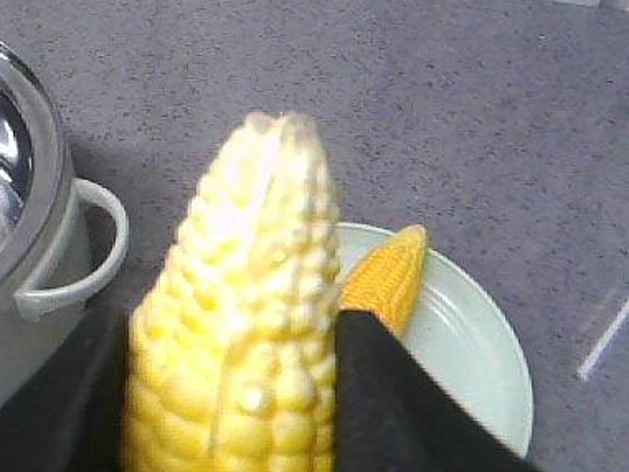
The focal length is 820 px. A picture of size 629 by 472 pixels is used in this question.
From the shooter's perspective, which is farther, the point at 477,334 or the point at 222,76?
the point at 222,76

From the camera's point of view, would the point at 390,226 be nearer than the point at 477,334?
No

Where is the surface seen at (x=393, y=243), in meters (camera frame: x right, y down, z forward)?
(0.047, 0.004, 0.501)

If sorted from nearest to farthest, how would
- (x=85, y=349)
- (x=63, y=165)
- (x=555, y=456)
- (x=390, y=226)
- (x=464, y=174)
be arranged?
(x=85, y=349) → (x=63, y=165) → (x=555, y=456) → (x=390, y=226) → (x=464, y=174)

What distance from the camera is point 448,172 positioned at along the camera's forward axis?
0.605 m

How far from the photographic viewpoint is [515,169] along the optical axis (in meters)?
0.616

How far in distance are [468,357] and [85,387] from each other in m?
0.432

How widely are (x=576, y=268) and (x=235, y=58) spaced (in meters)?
0.299

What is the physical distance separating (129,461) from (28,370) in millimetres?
349

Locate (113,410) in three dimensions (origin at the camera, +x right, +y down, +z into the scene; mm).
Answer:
(-21, 18, 87)

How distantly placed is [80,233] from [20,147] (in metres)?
0.067

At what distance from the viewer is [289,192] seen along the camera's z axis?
0.363 feet

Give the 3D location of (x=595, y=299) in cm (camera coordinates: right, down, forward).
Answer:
(17.9, 4.0, 55.8)

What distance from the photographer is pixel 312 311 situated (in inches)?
4.32

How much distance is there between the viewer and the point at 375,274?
480 millimetres

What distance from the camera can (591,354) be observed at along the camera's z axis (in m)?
0.533

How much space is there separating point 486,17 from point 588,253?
0.815 feet

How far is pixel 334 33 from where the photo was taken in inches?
26.94

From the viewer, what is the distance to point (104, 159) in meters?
0.570

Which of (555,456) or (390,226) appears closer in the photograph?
(555,456)

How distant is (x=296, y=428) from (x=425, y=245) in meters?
0.415

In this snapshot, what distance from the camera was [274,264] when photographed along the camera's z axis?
0.108 m

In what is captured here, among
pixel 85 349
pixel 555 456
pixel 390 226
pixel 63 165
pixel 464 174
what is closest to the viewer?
pixel 85 349
